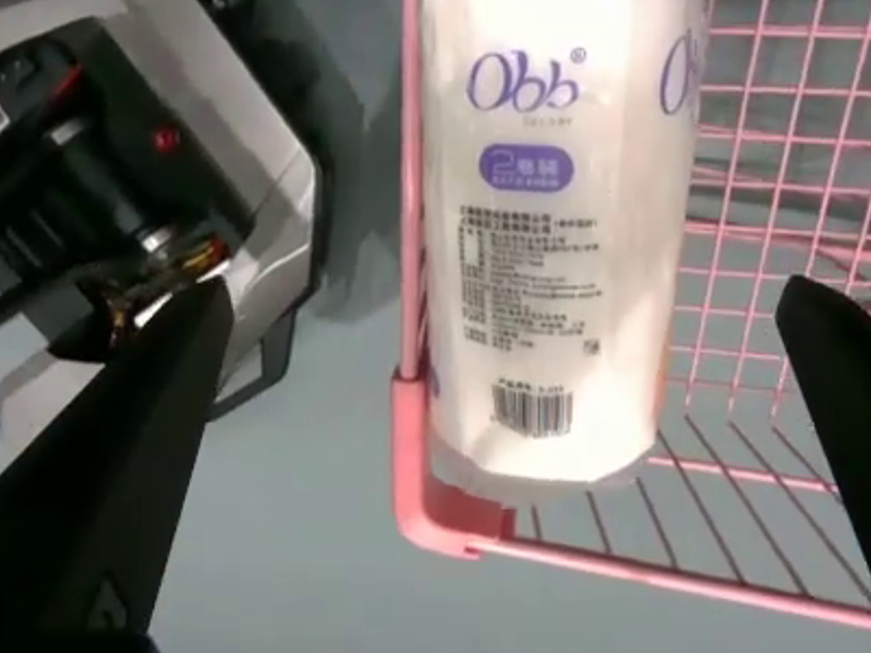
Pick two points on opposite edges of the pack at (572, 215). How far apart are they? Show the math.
Actual span ≈ 7.2 cm
Endpoints: (423, 215), (682, 215)
Span in pixels = 682 − 423 = 259 px
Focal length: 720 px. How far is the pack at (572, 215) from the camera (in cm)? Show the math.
Depth = focal length × actual span / span in pixels = 720 × 7.2 / 259 = 20.0 cm
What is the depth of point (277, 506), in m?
1.103
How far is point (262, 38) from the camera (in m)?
0.820
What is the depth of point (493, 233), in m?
0.196
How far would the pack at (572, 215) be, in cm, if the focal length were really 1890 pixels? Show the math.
Depth = focal length × actual span / span in pixels = 1890 × 7.2 / 259 = 52.5 cm
